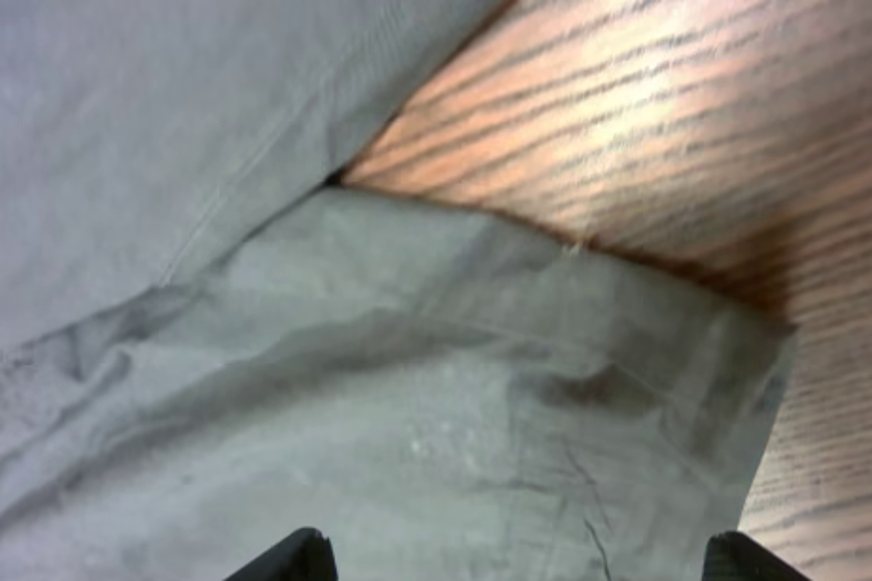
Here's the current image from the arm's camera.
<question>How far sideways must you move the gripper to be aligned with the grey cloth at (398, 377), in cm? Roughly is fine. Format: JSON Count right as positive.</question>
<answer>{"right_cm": -4}</answer>
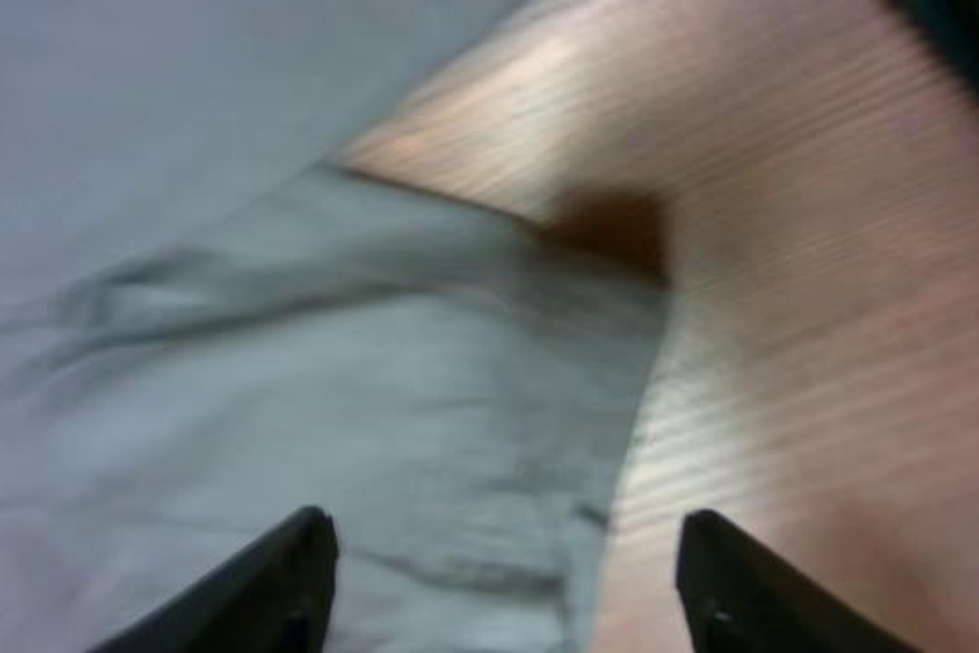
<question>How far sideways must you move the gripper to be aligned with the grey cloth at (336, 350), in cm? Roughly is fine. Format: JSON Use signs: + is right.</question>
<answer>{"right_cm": -7}</answer>
